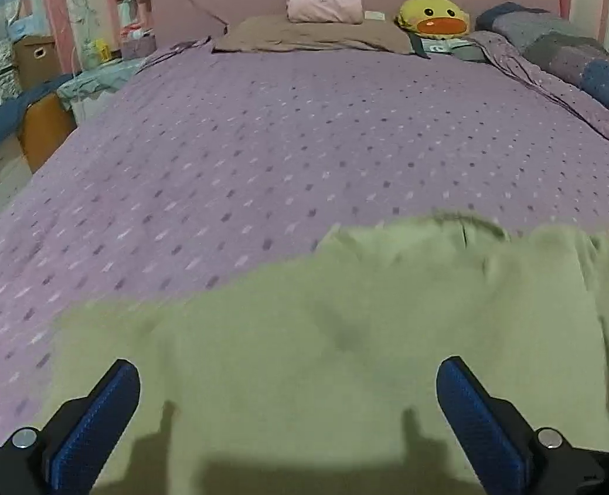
At which pixel can you see the yellow duck plush, and how far away, in inches? Write "NOT_FOUND" for anything that's not in the picture.
(434, 15), 44.4 inches
Do you have the brown pillow in sight? Return a boolean.
True
At which pixel can you see a bed, and how far away, in inches? Write "NOT_FOUND" for anything that's not in the picture.
(286, 152), 19.6 inches
Give a pixel on a folded pink cloth, and its distance along the optical axis in inches. Write "NOT_FOUND" for anything that's not in the picture.
(323, 5), 44.6 inches
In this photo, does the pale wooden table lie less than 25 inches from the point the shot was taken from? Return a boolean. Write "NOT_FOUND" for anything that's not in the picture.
NOT_FOUND
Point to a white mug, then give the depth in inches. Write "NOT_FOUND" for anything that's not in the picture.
NOT_FOUND
